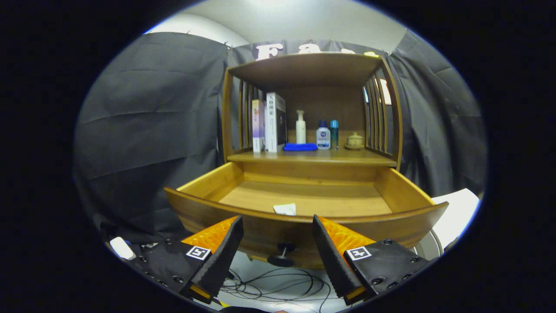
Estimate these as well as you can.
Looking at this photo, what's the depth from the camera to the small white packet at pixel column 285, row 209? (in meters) 0.320
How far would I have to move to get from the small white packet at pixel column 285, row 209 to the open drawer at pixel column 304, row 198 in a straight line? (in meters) 0.084
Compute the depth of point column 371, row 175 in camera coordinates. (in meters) 0.411
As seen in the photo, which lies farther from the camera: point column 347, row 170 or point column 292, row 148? point column 292, row 148
